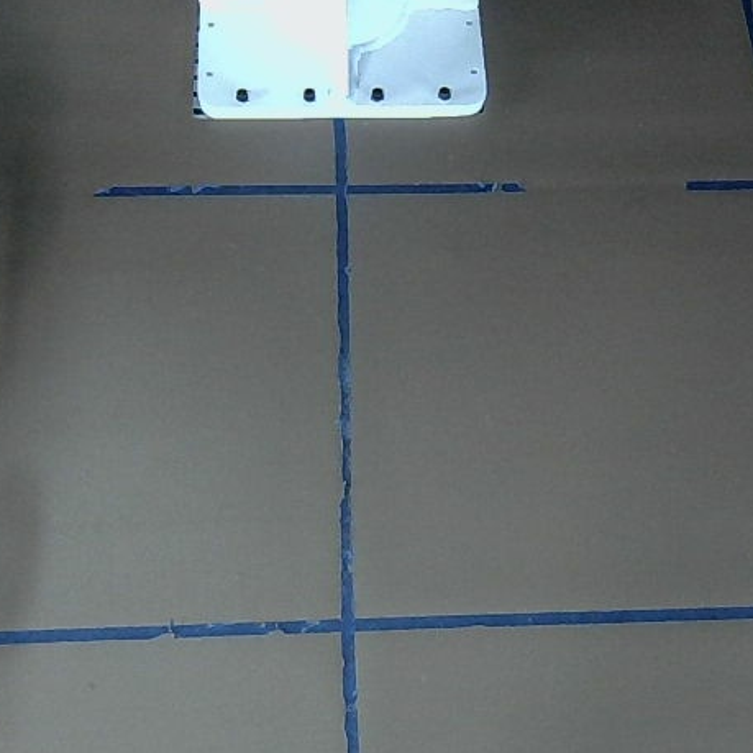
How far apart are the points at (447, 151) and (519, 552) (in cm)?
38.7
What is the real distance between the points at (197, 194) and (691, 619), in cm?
55.0
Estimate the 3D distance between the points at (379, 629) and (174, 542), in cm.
17.1
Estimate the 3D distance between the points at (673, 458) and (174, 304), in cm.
42.8
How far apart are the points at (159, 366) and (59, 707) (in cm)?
28.2
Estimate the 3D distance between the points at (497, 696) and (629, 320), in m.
0.345
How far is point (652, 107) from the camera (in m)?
1.057
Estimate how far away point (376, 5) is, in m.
1.010
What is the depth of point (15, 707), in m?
0.801
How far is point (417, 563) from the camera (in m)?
0.854
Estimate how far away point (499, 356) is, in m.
0.933
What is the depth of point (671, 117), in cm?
105.0
